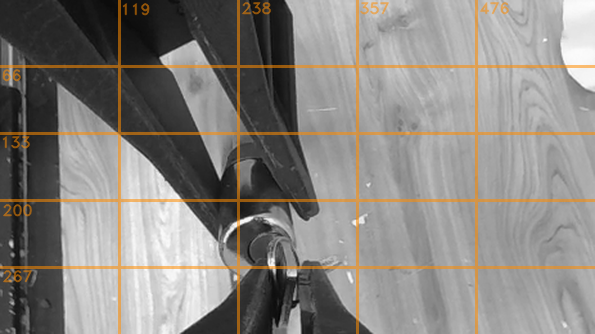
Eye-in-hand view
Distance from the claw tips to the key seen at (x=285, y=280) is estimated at 1.2 cm.
